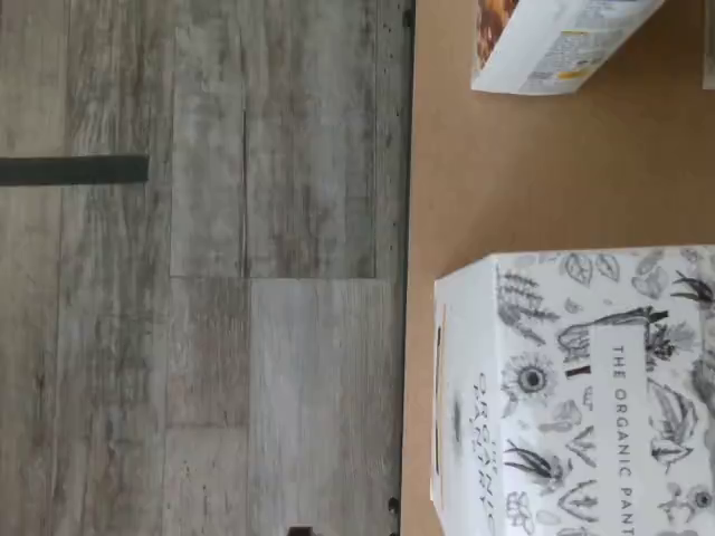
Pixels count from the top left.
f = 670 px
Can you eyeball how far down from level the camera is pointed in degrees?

86

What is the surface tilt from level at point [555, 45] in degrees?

90

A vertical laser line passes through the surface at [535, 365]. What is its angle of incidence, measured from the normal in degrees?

10

